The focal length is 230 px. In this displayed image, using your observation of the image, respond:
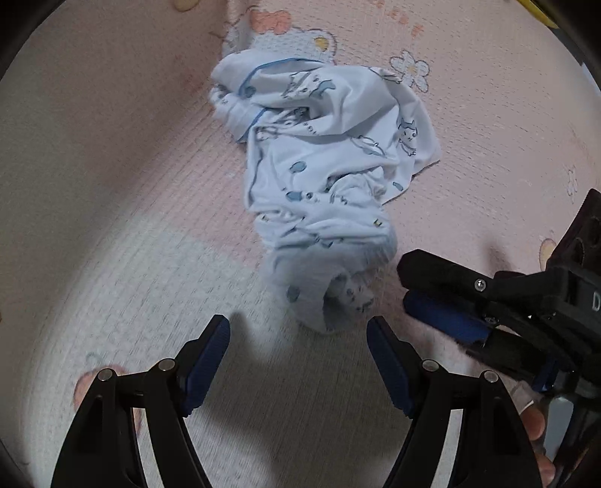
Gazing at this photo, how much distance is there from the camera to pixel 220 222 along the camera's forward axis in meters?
0.168

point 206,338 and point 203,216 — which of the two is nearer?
point 206,338

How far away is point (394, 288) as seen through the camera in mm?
153

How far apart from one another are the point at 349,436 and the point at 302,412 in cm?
3.1

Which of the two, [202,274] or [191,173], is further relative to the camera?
[191,173]

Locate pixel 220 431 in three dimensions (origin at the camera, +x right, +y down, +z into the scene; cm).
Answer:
(-4.1, 9.2, 9.1)

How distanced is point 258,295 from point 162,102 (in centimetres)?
20.3

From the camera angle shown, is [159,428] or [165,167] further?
[165,167]

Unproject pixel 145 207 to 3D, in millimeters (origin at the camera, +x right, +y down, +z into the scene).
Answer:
(-129, -41, 162)

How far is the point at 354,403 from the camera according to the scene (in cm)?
10.9

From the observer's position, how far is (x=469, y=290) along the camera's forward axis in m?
0.080

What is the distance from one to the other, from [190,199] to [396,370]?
185 millimetres

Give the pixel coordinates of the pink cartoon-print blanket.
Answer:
[488, 124]

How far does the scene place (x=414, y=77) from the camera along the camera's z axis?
0.193 m

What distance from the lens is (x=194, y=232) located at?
6.31 inches

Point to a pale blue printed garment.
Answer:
(323, 169)

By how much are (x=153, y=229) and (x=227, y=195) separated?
6.7cm

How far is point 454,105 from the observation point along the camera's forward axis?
190mm

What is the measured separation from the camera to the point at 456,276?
0.085m
